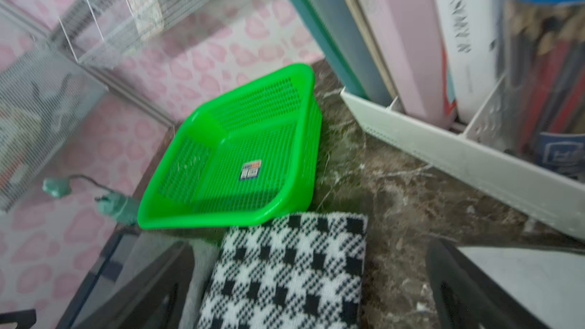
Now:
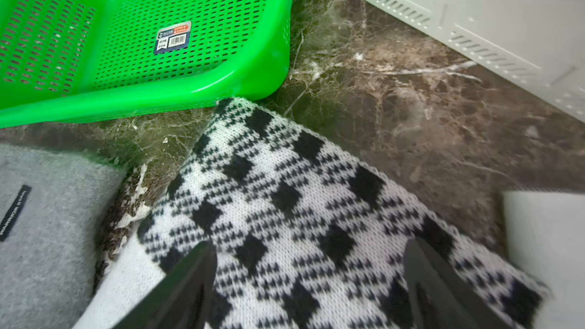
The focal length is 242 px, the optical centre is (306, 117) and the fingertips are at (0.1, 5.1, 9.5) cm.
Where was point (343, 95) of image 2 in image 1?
[353, 192]
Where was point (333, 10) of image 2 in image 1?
[346, 138]
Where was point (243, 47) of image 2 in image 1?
[283, 186]
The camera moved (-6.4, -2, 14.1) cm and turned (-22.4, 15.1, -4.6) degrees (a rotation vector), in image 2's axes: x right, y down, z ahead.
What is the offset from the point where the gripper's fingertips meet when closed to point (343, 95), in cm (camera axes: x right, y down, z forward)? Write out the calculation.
Same point in image 1: (353, 192)
Lens distortion: small
Corrected for the turn = (353, 192) rotated by (22.4, -15.1, 4.6) degrees = (285, 95)
Parallax in x = 285 - 343 = -58 px
Pixels from centre = 285 - 306 = -21 px
Depth = (focal length * move right - pixels from centre * move ahead) / parallax = (242 * (-6.4) - (-21) * 14.1) / (-58) = (-1548.8 - (-296.1)) / (-58) = -1252.7 / (-58) = 21.6 cm
Right of the camera ~ 3.3 cm
Down from the camera ~ -1.8 cm
From the fingertips = (right, down, depth) - fingertips = (3.3, -1.8, 21.6) - (0.1, 5.1, 9.5) = (3.2, -6.9, 12.1) cm
Between the fingers? no
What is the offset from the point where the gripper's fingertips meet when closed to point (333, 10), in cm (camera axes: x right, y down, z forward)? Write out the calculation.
Same point in image 1: (346, 138)
Lens distortion: small
Corrected for the turn = (346, 138) rotated by (22.4, -15.1, 4.6) degrees = (283, 41)
Parallax in x = 283 - 333 = -50 px
Pixels from centre = 283 - 306 = -23 px
Depth = (focal length * move right - pixels from centre * move ahead) / parallax = (242 * (-6.4) - (-23) * 14.1) / (-50) = (-1548.8 - (-324.3)) / (-50) = -1224.5 / (-50) = 24.5 cm
Right of the camera ~ 2.7 cm
Down from the camera ~ -10.1 cm
From the fingertips = (right, down, depth) - fingertips = (2.7, -10.1, 24.5) - (0.1, 5.1, 9.5) = (2.6, -15.2, 15.0) cm
Between the fingers? no
